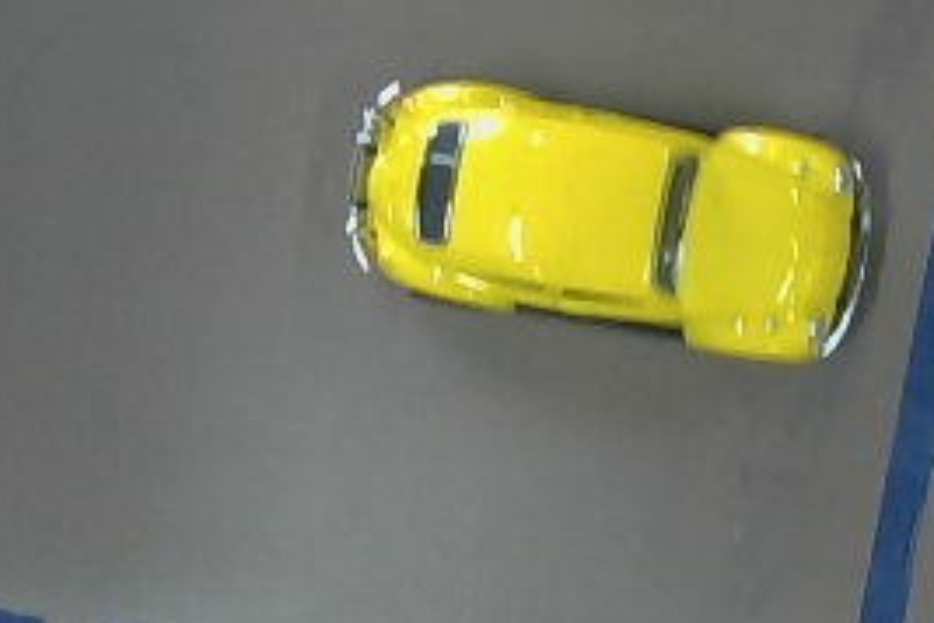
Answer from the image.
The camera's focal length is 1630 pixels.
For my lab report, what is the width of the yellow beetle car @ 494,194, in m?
Approximately 0.043 m.
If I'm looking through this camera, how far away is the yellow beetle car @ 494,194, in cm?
It's 33.5 cm away.
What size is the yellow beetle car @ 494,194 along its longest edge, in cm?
It comes to about 11.4 cm.
